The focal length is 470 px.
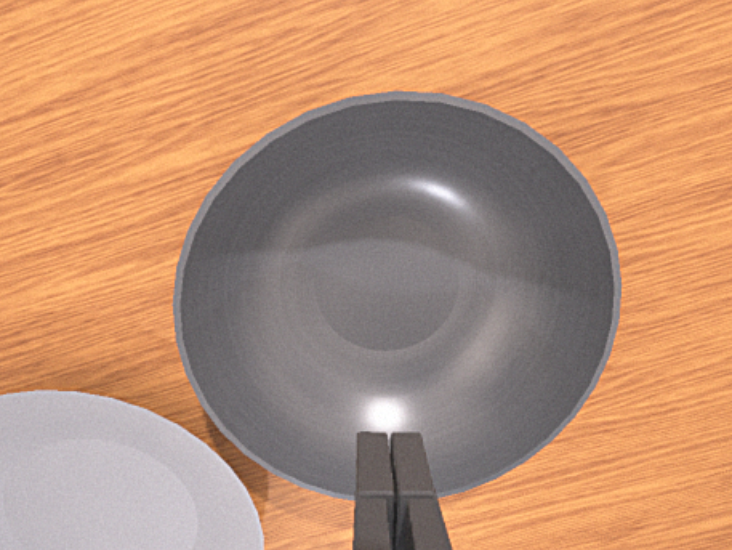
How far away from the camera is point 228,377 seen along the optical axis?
0.217 meters

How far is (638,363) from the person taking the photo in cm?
27.1

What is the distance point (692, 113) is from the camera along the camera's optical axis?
0.227m

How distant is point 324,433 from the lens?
240 mm

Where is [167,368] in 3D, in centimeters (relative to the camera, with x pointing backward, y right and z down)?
(-25.9, -11.2, 5.2)

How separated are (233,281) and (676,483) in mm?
303

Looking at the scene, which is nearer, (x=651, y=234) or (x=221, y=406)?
(x=221, y=406)

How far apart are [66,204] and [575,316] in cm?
25.0

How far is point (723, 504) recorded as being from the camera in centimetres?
30.8

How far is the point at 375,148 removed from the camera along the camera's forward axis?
0.204 metres

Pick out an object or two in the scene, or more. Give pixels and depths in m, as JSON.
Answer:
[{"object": "bowl", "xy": [398, 291], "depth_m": 0.246}, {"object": "plate", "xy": [90, 501], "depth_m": 0.283}]

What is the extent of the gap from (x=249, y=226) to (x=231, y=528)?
194mm

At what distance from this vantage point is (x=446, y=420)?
0.810ft

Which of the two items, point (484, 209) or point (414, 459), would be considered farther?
point (484, 209)

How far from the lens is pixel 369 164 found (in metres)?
0.212

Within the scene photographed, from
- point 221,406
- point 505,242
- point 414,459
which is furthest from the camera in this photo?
point 505,242

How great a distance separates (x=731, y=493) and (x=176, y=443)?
13.72 inches

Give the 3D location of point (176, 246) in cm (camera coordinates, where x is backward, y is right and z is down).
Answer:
(-23.7, -9.7, -1.5)
